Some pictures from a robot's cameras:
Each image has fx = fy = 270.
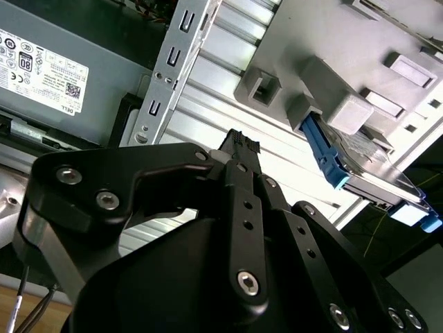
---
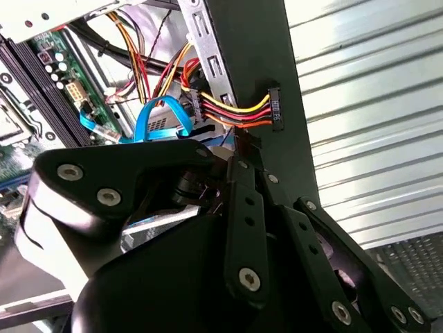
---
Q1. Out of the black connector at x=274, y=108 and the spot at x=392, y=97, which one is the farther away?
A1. The spot at x=392, y=97.

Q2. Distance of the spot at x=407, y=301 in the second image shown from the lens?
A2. 8.8 cm.

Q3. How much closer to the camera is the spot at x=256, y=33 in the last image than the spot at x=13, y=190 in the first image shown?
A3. 30.1 cm.

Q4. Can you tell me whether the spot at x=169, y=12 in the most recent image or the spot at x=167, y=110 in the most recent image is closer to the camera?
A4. The spot at x=169, y=12 in the most recent image.

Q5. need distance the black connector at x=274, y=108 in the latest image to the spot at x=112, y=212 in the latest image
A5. 10.2 cm.

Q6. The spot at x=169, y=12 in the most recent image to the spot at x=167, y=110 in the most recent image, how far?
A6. 10.3 cm.

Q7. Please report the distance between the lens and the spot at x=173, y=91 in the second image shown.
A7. 32.3 cm.

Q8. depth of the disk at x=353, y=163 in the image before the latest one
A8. 24.5 cm.

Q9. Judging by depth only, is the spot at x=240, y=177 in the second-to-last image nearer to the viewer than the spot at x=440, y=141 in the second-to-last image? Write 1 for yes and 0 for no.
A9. 1

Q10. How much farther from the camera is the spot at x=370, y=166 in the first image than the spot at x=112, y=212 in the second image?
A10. 18.5 cm.

